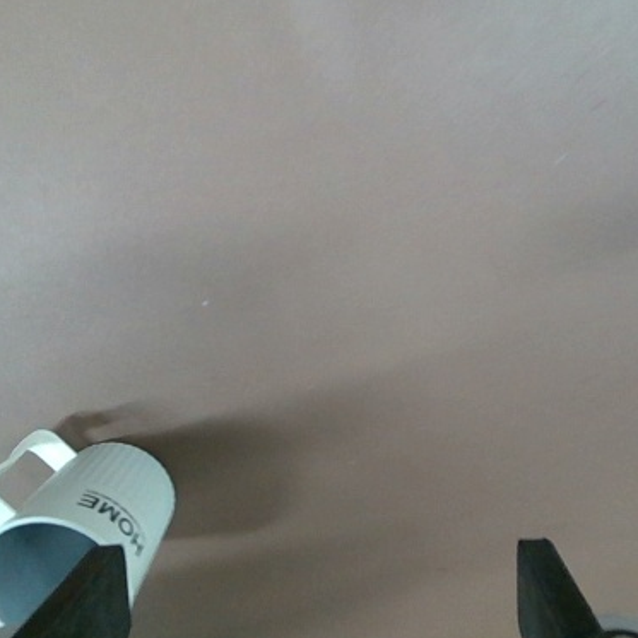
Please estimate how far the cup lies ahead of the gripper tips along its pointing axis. around 19.9 centimeters
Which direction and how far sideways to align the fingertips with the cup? left 13.2 centimeters
